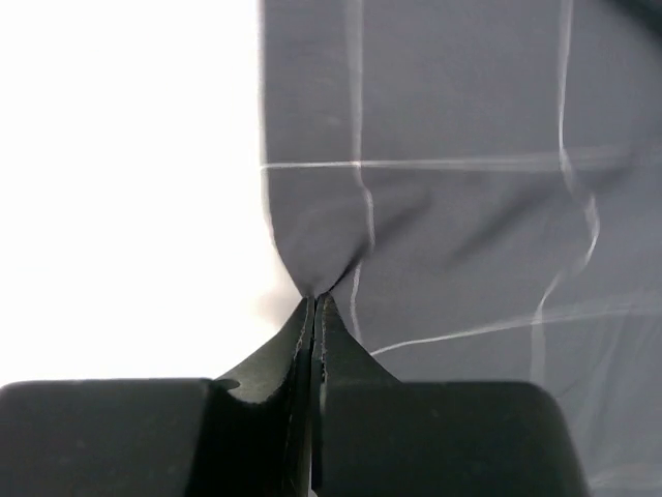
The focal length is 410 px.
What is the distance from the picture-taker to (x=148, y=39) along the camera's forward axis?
138mm

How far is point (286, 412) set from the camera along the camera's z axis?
0.048 m

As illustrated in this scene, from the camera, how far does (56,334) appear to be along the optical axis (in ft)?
0.482

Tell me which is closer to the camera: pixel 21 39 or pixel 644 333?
pixel 21 39

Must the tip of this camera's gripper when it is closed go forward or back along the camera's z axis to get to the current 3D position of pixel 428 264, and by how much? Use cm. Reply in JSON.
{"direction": "forward", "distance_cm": 2.8}

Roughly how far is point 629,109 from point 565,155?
3.5 centimetres

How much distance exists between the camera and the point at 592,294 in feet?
0.648

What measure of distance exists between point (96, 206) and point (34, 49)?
5.3 cm

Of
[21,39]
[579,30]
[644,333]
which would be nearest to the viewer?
[21,39]

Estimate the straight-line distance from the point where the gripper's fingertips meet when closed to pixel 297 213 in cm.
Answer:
3.7

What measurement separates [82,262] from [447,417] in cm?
15.0

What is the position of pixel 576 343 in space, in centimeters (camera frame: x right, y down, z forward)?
(12.2, 4.6, 20.2)

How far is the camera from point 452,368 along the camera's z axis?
193mm

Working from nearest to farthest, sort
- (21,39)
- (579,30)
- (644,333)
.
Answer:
(21,39) < (579,30) < (644,333)

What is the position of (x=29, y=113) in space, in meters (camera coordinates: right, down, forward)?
(-0.102, -0.046, 0.135)

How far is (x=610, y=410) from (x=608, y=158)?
131mm

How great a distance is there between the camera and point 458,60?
16.1 centimetres

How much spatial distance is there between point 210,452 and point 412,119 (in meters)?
0.152

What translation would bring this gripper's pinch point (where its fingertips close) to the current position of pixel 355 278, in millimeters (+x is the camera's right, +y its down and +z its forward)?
(15, -8, 23)

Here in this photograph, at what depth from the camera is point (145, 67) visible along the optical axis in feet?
0.457

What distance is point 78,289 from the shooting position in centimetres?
14.4

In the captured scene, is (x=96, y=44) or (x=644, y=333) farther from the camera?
(x=644, y=333)

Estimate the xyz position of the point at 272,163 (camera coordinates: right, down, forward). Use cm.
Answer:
(-2.3, -3.3, 15.4)

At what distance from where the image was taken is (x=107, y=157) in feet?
0.469

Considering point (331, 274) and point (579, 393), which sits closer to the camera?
point (331, 274)

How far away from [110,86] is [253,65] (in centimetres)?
5.0

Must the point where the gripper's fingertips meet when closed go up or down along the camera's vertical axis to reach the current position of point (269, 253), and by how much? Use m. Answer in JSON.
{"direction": "up", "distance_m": 0.019}
